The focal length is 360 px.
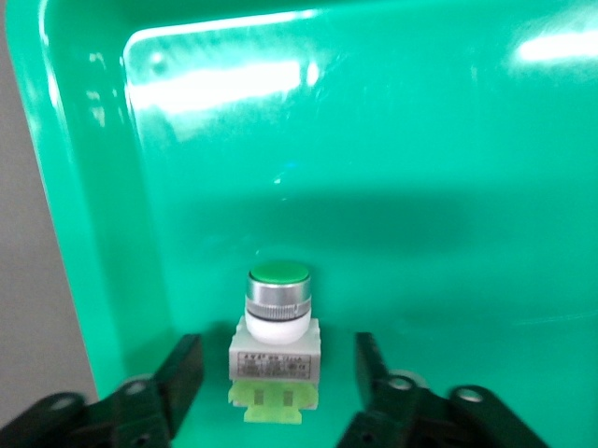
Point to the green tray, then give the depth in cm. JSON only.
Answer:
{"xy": [440, 168], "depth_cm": 15.5}

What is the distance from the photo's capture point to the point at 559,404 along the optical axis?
0.18m

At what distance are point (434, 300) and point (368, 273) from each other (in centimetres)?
3.4

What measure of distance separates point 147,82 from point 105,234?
6.4cm

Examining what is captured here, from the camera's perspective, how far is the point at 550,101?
14.9 centimetres

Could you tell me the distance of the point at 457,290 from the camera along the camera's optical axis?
16.7cm

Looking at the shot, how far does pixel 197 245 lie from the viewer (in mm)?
163

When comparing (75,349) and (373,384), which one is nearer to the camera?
(373,384)

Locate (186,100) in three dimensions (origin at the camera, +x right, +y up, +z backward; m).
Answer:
(-0.048, 0.053, -0.150)

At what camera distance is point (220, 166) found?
0.16 meters

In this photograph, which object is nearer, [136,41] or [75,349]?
[136,41]

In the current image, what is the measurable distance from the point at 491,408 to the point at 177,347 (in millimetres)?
110

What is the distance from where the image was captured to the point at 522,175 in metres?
0.16

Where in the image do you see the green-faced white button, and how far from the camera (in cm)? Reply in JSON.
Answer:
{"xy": [276, 343], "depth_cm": 14.8}

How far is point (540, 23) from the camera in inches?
5.61

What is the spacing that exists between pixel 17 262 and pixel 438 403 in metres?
0.19

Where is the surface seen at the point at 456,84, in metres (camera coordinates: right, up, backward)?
(0.064, 0.059, -0.148)

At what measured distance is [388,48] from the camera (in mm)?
145

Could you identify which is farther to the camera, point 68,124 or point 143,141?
point 143,141
